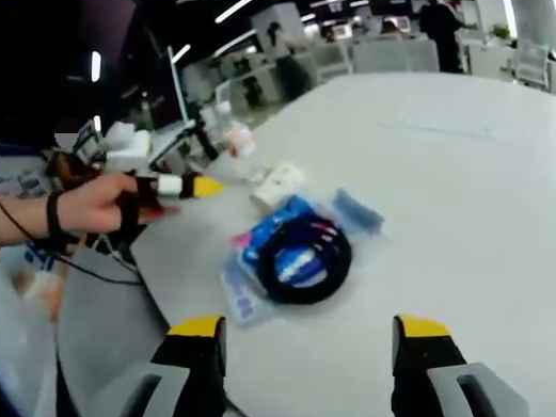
i need the depth for pixel <290, 57>
[A] 1035 centimeters [B] 297 centimeters [C] 555 centimeters
=> [B] 297 centimeters
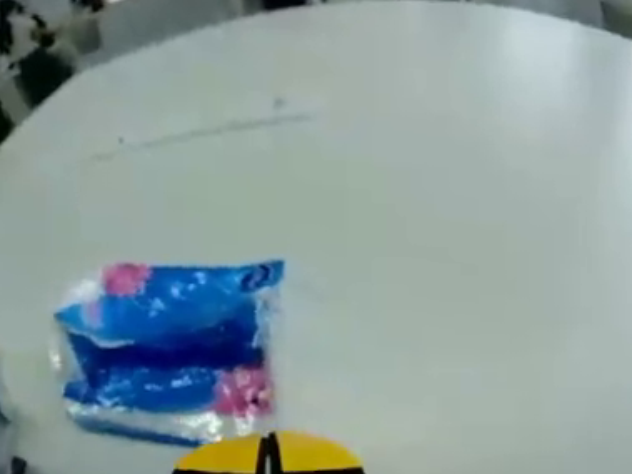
i need the depth for pixel <50, 119>
[A] 15 centimeters [B] 29 centimeters [C] 57 centimeters [D] 111 centimeters
=> [C] 57 centimeters
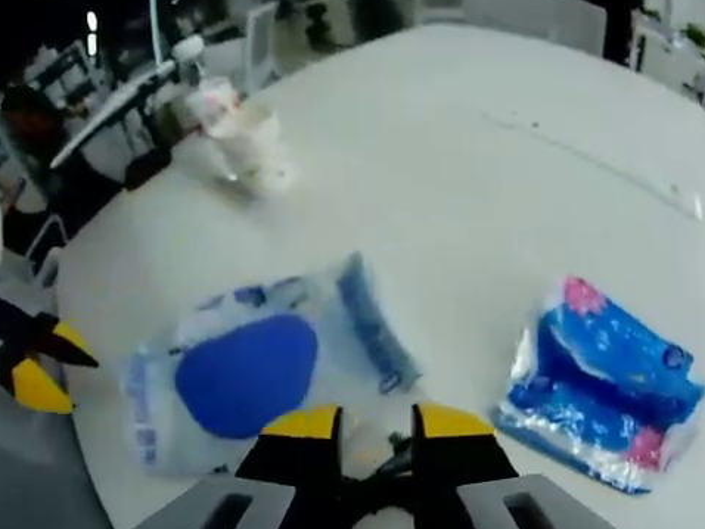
i need the depth for pixel <477, 326>
[A] 18 centimeters [B] 31 centimeters
=> [A] 18 centimeters
